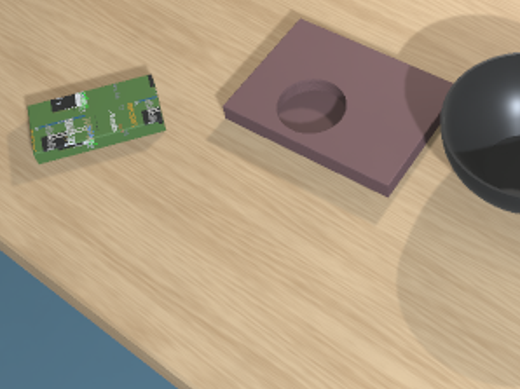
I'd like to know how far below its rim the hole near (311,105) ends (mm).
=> 12 millimeters.
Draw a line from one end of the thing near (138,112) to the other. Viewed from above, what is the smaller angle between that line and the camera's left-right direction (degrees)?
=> 14 deg.
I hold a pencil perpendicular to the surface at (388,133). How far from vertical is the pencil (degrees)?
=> 0 deg.
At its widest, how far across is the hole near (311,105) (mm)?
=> 45 millimeters.
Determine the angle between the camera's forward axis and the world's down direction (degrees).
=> 35 deg.
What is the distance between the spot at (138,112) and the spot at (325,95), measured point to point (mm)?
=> 122 millimeters.
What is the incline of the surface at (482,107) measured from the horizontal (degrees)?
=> 55 deg.
